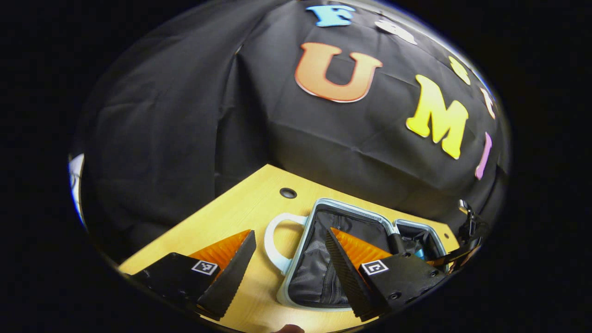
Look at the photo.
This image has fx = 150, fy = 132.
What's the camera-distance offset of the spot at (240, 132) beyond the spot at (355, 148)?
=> 8.5cm.
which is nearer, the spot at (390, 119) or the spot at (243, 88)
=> The spot at (390, 119).
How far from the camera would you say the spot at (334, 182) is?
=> 52.5cm.
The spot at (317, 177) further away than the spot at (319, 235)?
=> Yes.
